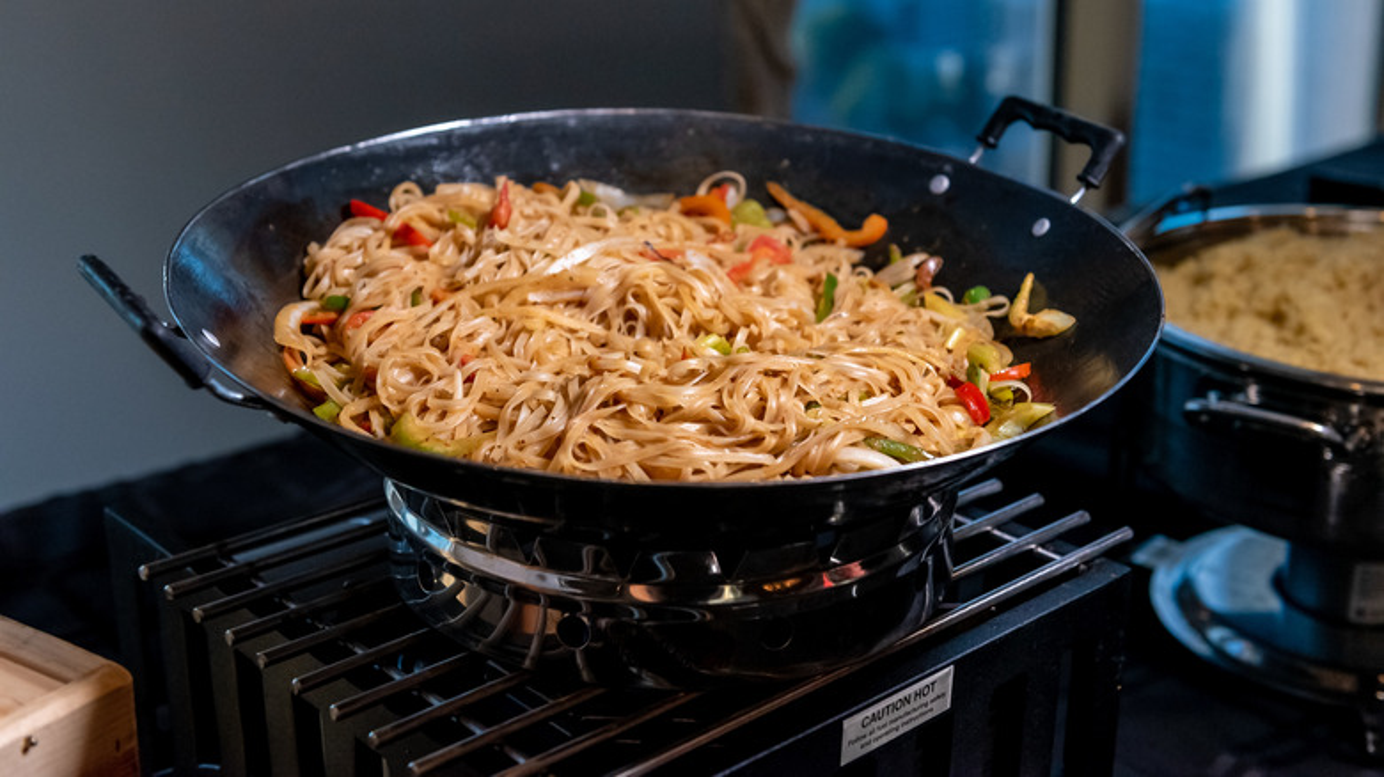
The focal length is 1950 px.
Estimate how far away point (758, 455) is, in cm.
82.4
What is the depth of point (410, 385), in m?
0.873
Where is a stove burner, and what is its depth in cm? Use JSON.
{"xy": [668, 589], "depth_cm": 78.5}
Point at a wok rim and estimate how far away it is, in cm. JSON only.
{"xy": [618, 483], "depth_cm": 70.6}
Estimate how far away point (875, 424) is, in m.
0.832
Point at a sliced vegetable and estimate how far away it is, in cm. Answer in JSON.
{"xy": [829, 222], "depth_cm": 106.0}
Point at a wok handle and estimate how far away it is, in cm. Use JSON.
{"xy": [160, 334], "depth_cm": 74.8}
